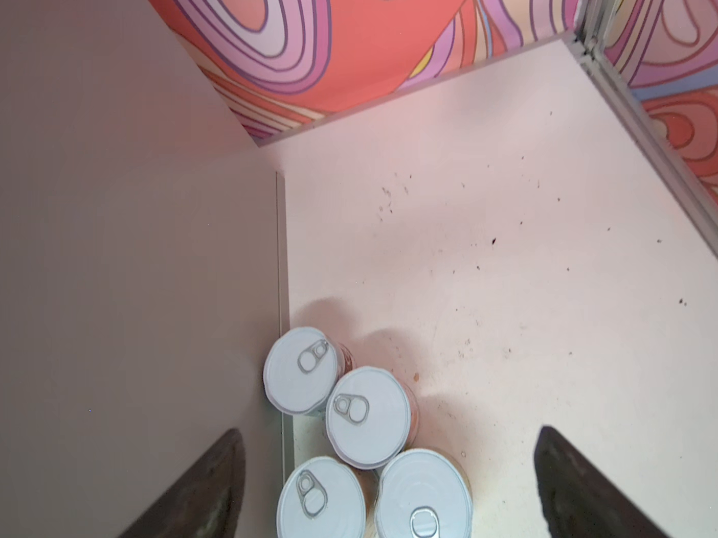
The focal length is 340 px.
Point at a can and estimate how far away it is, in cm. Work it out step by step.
Location: (371, 410)
Endpoints: (332, 445), (406, 387)
Span in pixels = sqrt((406 - 332)^2 + (445 - 387)^2) = 94 px
Actual span ≈ 7.8 cm
Depth = focal length * actual span / span in pixels = 340 * 7.8 / 94 = 28.2 cm
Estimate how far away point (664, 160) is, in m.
0.420
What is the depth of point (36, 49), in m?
0.190
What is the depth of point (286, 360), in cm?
33.4
